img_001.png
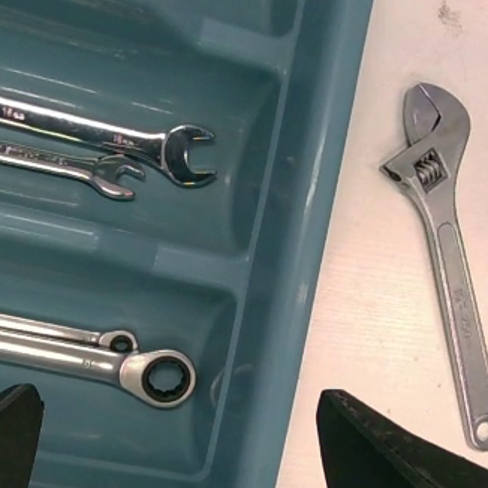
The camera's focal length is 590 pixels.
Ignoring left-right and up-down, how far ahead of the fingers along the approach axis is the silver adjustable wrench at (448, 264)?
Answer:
I'd say 0.195 meters.
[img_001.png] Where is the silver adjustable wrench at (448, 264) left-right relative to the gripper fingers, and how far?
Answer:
Approximately 0.166 meters right.
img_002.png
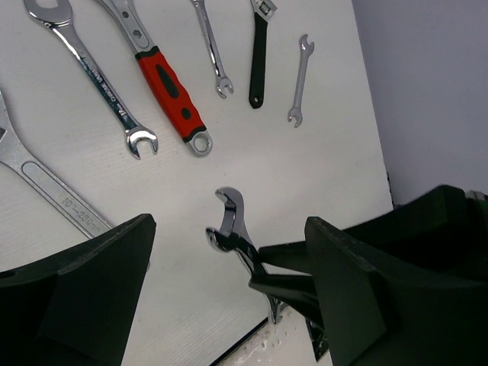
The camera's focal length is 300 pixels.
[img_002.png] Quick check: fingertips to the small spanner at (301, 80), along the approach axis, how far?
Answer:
The small spanner at (301, 80): 0.355 meters.
